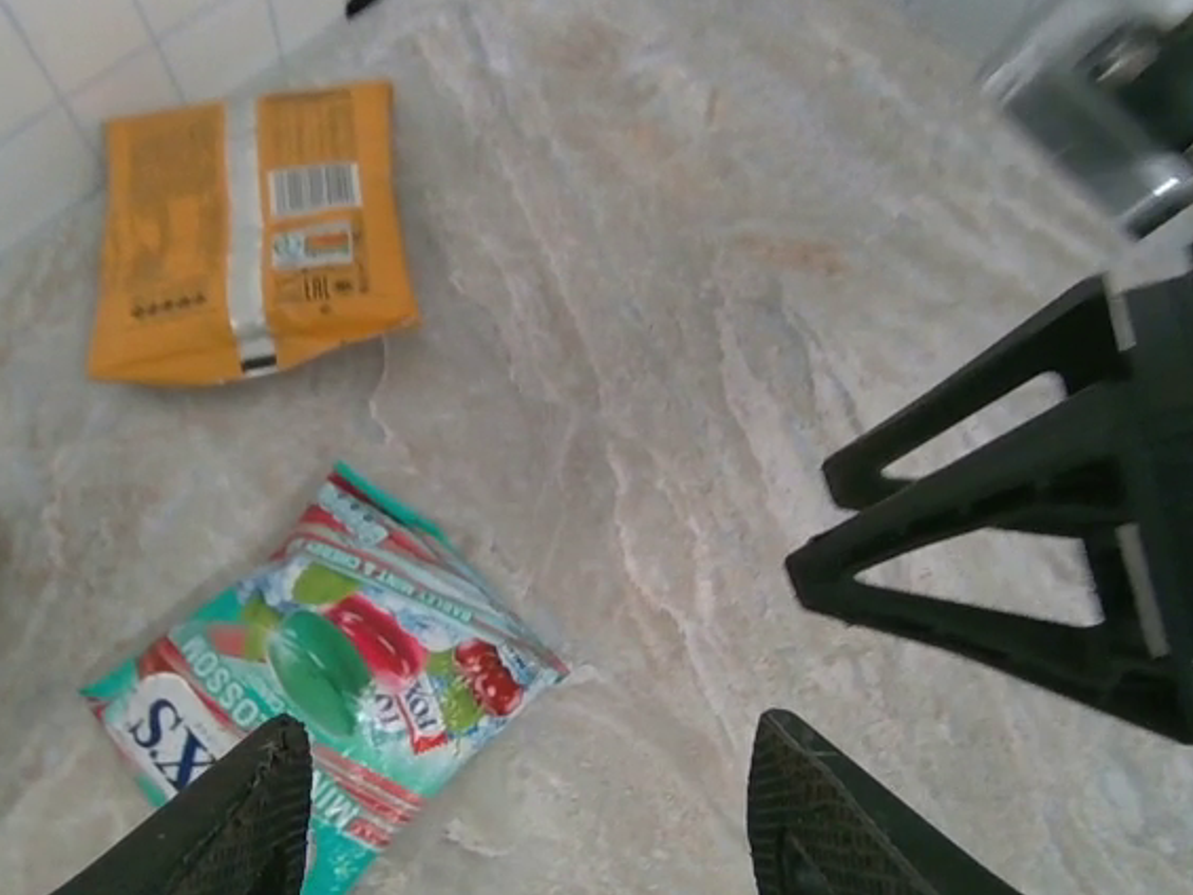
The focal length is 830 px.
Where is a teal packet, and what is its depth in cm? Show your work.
Location: (366, 636)
Edge pixels: (231, 590), (421, 808)
Apparent span = √((421 - 231)² + (808 - 590)²) = 289 px
True span ≈ 11.4 cm
Distance = focal length × true span / apparent span = 830 × 11.4 / 289 = 32.7 cm
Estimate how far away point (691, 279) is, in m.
0.419
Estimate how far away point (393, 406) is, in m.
0.397
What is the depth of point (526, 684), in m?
0.329
